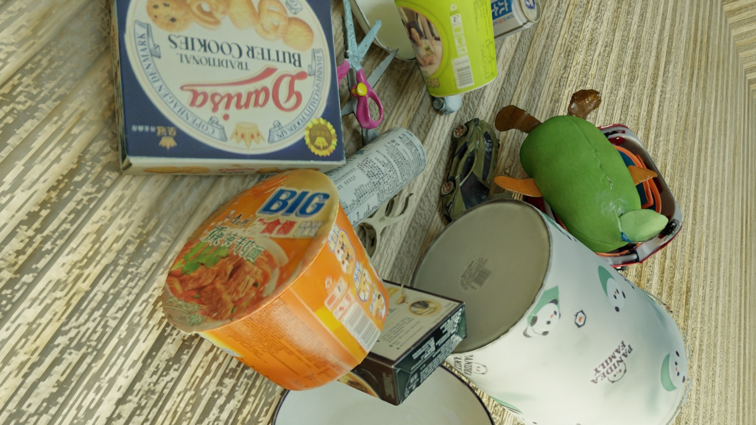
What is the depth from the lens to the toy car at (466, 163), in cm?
70.7
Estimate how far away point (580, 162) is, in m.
0.642
